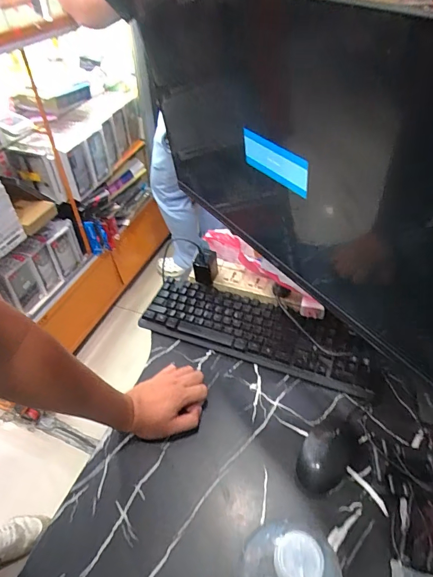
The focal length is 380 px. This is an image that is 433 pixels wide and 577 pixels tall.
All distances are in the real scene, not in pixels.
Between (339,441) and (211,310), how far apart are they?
311 millimetres

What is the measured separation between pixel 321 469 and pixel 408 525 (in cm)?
11.5

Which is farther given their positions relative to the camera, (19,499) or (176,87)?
(176,87)

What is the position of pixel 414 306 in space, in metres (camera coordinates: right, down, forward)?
(0.332, 0.030, 0.642)

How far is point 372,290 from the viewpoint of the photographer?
2.235 feet

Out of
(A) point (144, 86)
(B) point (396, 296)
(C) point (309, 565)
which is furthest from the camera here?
(A) point (144, 86)

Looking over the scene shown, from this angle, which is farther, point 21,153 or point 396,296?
point 21,153

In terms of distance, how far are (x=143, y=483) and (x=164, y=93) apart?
1.427 meters

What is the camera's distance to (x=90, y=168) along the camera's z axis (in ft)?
4.798

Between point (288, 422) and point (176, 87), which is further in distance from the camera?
point (176, 87)

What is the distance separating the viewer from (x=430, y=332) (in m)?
0.625

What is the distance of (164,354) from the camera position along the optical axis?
26.87 inches

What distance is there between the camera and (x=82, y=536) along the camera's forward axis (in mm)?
484

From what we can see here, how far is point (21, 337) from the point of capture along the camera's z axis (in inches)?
14.14

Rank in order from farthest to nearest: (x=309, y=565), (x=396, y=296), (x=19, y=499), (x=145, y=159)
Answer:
(x=145, y=159) > (x=19, y=499) > (x=396, y=296) > (x=309, y=565)

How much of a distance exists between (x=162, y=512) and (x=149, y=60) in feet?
5.023

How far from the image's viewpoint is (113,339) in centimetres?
187.2

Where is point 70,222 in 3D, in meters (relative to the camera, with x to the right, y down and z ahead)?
(-0.557, -0.251, 1.460)

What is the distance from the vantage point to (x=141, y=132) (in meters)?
1.829

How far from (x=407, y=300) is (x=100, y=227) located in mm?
1218

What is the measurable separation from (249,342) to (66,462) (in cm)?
101.9

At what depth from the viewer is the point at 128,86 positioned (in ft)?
5.475

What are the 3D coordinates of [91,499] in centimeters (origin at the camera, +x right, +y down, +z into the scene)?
(-16.8, 28.4, 51.5)
